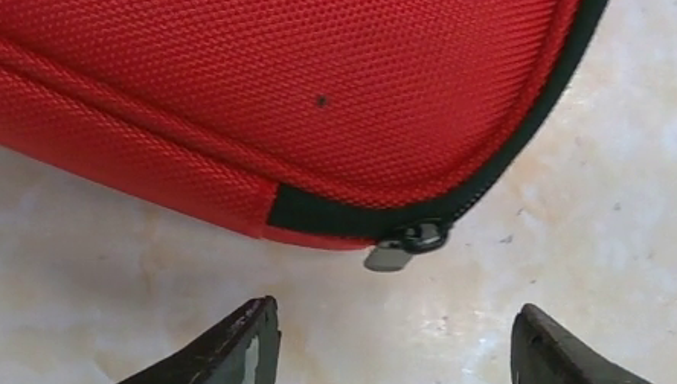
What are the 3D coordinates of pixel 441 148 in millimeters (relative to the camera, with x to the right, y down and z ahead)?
(22, -9, 140)

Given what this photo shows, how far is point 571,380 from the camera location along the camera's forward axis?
0.10m

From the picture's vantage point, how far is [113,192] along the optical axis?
0.729 feet

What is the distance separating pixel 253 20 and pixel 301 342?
0.396 ft

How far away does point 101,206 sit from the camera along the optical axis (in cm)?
22.1

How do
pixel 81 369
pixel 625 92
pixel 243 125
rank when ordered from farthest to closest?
pixel 625 92, pixel 81 369, pixel 243 125

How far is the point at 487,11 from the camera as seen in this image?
14.4cm

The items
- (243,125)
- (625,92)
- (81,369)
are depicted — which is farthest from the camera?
(625,92)

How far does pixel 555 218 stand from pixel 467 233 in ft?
0.11

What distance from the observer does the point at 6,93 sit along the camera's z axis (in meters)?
0.14

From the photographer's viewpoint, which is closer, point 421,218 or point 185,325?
point 421,218

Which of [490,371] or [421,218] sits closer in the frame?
[421,218]

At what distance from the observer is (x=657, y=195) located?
0.801ft

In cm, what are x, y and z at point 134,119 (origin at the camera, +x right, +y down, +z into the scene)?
(-4.1, -1.4, 13.7)

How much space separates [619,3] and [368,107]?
0.534 ft

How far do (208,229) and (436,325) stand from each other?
85 millimetres

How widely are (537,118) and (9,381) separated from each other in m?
0.18

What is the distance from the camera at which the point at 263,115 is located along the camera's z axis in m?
0.14

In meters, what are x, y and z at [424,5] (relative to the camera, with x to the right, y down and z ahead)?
(0.019, -0.040, 0.142)

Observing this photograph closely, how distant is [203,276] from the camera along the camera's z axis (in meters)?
0.22

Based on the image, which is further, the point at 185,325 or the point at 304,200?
the point at 185,325

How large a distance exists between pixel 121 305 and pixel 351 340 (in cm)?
7.7

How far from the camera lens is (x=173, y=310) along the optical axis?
0.721 ft
